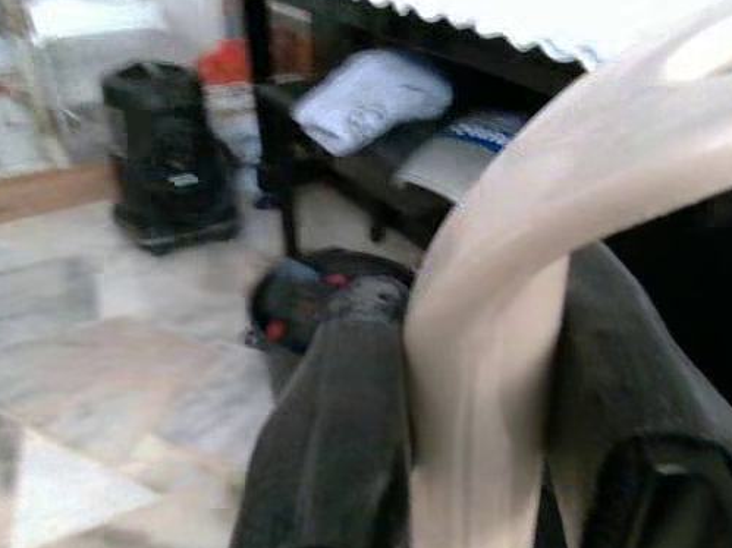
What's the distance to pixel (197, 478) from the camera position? approx. 955 millimeters
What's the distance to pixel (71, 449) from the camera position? approx. 998 millimeters
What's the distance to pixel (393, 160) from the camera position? approx. 882 millimeters
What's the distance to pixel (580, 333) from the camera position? approx. 69 millimeters
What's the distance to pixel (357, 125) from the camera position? approx. 923 millimeters
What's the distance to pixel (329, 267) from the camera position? approx. 953 millimeters
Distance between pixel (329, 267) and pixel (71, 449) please approx. 528 millimeters
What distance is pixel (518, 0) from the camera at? approx. 713 millimeters
